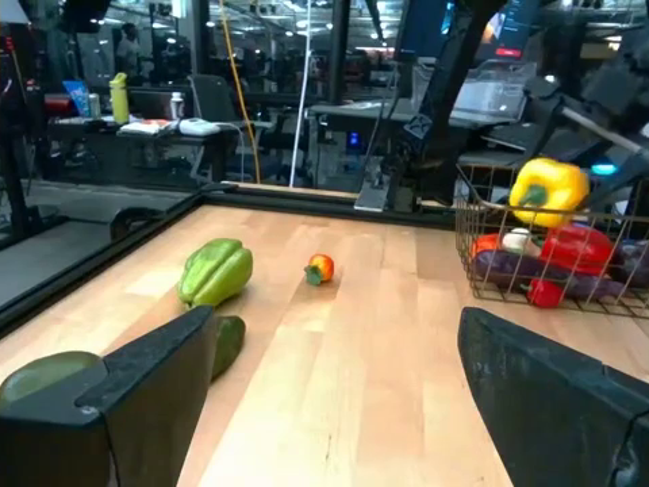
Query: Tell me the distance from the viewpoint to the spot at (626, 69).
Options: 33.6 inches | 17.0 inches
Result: 17.0 inches
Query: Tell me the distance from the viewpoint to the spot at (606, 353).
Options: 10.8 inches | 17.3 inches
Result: 17.3 inches
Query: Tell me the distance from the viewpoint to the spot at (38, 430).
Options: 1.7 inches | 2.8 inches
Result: 1.7 inches
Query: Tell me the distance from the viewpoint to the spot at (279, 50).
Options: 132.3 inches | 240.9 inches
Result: 132.3 inches
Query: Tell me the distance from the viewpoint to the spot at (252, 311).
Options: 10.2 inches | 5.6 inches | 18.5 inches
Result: 18.5 inches
